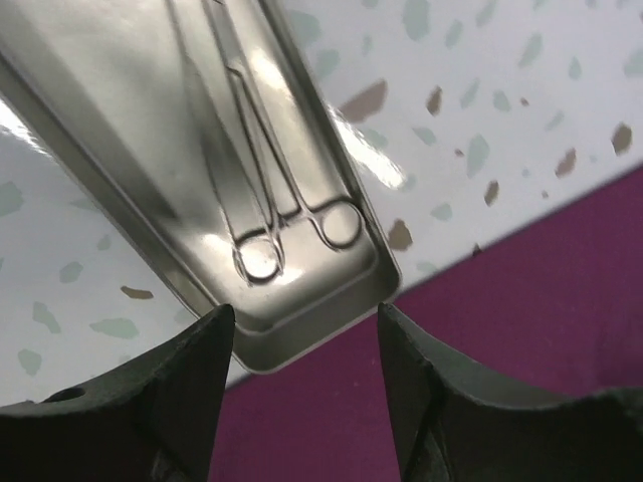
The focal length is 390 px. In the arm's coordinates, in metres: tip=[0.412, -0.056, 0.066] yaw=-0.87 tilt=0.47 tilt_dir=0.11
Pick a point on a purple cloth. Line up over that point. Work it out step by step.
Purple cloth: at (544, 308)
Going straight down, the gripper lands at: (280, 248)
Error right in the image: about 0.183 m
Error up in the image: about -0.069 m
Image right, in the arm's axes = (cos(yaw), sin(yaw)) = (cos(-0.87), sin(-0.87)) = (0.645, -0.764)
Image up, in the arm's axes = (-sin(yaw), cos(yaw)) = (0.764, 0.645)
Move = error right * image right + error up * image up = 0.183 * (0.645, -0.764) + (-0.069) * (0.764, 0.645) = (0.065, -0.184) m
New position = tip + move = (0.412, -0.056) + (0.065, -0.184) = (0.477, -0.240) m
Length of the move = sqrt(0.065^2 + (-0.184)^2) = 0.195 m
Lined up before the move (within 0.02 m)? 0.195 >= 0.02, so no
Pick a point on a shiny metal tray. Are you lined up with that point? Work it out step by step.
Shiny metal tray: at (182, 109)
Going straight down, the gripper lands at: (280, 248)
Error right in the image: about -0.037 m
Error up in the image: about 0.066 m
Image right, in the arm's axes = (cos(yaw), sin(yaw)) = (cos(-0.87), sin(-0.87)) = (0.645, -0.764)
Image up, in the arm's axes = (-sin(yaw), cos(yaw)) = (0.764, 0.645)
Move = error right * image right + error up * image up = -0.037 * (0.645, -0.764) + 0.066 * (0.764, 0.645) = (0.027, 0.071) m
New position = tip + move = (0.412, -0.056) + (0.027, 0.071) = (0.439, 0.015) m
Length of the move = sqrt(0.027^2 + 0.071^2) = 0.076 m
Lined up (within 0.02 m)? 0.076 >= 0.02, so no
